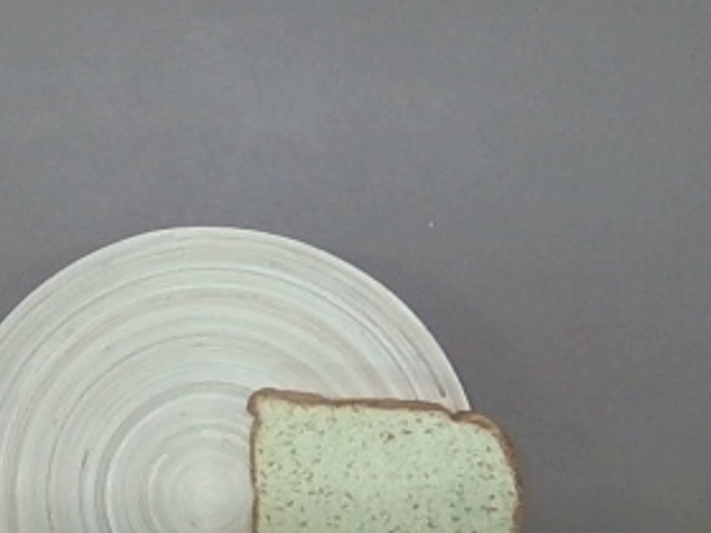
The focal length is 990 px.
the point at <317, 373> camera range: 54.1 cm
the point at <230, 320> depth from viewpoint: 53.6 cm
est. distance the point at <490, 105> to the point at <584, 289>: 11.4 cm
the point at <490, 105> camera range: 57.6 cm
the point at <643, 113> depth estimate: 58.4 cm
